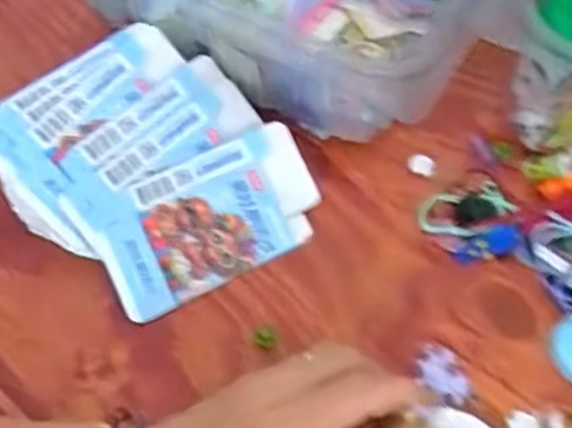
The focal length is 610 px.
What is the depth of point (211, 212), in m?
0.407
